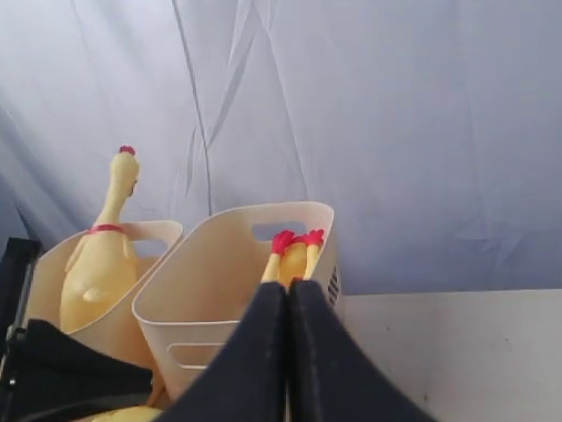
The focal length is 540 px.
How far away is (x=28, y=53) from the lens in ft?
2.719

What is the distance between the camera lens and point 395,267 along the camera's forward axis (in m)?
0.832

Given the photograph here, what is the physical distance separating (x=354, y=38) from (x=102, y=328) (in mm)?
449

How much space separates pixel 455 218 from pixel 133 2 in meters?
0.536

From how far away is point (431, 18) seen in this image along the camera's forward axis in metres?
0.650

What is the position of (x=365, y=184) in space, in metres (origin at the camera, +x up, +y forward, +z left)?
(0.037, 0.781, -0.121)

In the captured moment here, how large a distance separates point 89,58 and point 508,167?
2.003ft

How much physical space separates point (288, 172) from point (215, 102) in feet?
0.483

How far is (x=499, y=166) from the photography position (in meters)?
0.716

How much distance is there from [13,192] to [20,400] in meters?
0.828

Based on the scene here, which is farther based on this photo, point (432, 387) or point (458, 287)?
point (458, 287)

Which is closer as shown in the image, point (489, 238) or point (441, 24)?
point (441, 24)

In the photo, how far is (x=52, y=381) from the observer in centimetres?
28.2

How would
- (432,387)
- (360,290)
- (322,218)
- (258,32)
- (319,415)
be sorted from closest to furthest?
1. (319,415)
2. (432,387)
3. (322,218)
4. (258,32)
5. (360,290)

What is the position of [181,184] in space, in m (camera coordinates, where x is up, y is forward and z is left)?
(0.042, 0.869, 0.158)

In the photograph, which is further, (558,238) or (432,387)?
(558,238)

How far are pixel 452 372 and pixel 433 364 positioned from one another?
0.84 inches

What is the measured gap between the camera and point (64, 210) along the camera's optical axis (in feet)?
3.229

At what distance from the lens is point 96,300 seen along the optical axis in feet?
1.999

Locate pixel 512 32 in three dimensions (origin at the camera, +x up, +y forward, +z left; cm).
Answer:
(21.0, 63.4, -27.3)

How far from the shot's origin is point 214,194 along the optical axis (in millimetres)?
860

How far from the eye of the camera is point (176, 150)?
83.8 centimetres

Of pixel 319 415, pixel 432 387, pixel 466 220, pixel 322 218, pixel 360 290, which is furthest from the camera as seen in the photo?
pixel 360 290
